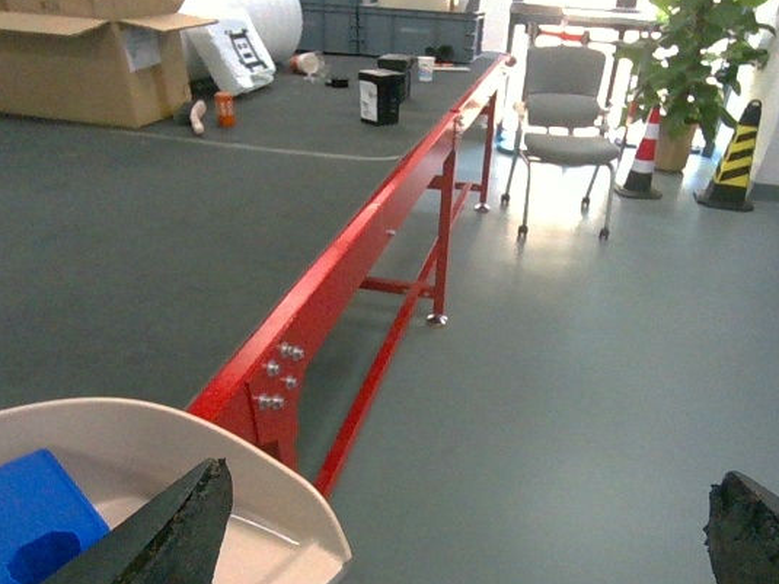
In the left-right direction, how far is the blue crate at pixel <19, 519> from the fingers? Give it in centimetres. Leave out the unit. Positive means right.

-17.9

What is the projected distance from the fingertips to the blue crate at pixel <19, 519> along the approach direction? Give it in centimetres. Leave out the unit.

9.7

